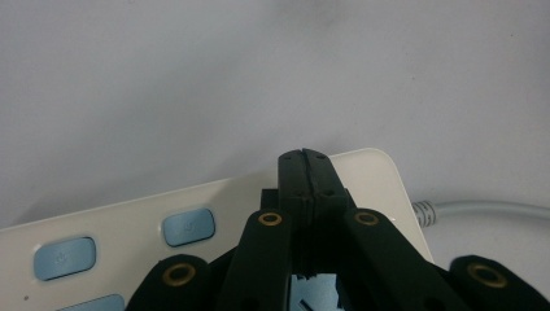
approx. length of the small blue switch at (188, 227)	0.019 metres.
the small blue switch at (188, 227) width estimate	0.011 metres.
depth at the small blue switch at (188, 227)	0.105 metres.
